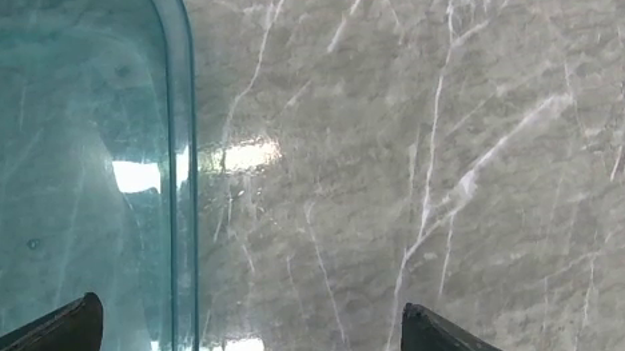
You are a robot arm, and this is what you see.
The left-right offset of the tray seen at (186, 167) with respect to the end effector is 0.05 metres to the left.
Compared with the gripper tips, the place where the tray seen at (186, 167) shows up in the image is higher.
